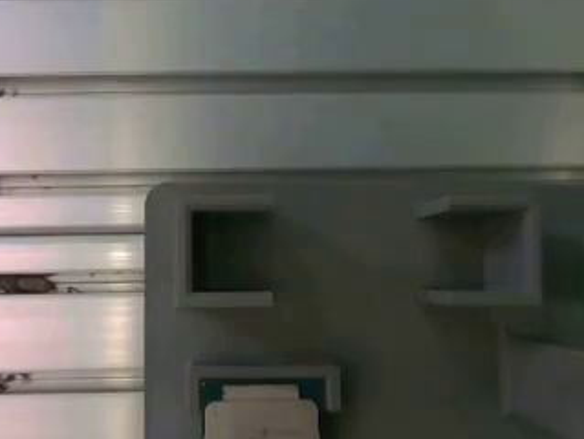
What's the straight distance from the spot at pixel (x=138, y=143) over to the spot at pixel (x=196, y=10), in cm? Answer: 5.9 cm.
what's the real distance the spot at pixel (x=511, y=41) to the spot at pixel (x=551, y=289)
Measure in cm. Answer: 10.3 cm.
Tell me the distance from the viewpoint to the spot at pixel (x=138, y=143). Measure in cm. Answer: 28.7 cm.
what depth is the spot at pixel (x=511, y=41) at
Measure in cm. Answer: 30.6 cm.
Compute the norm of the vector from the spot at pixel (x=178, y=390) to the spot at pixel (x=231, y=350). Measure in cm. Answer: 2.6 cm.
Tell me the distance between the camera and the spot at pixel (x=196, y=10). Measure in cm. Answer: 29.3 cm.
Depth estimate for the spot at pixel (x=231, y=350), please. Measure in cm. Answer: 28.0 cm.
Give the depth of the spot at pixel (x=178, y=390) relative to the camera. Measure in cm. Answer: 27.7 cm.
